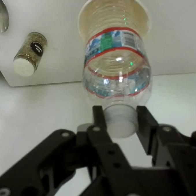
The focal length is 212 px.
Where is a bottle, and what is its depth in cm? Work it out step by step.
Location: (117, 65)
Endpoints: (83, 66), (149, 64)
Apparent size = √((149 − 83)² + (66 − 64)²) = 66 px
Actual size ≈ 5.9 cm
Depth = focal length × actual size / apparent size = 212 × 5.9 / 66 = 19.0 cm
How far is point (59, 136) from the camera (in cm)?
11.7
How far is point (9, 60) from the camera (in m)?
0.486
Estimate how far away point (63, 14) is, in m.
0.383
